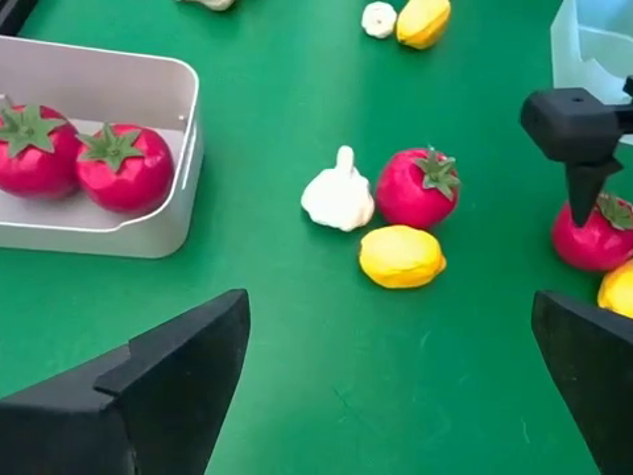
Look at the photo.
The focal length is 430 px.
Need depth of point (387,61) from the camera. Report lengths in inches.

Around 18.4 inches

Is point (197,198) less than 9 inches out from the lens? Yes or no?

No

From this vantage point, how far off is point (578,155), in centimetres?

Around 24.8 centimetres

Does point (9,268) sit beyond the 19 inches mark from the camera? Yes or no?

No

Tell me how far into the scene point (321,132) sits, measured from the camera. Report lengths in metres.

Around 0.419 metres

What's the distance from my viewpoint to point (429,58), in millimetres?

Around 474 millimetres

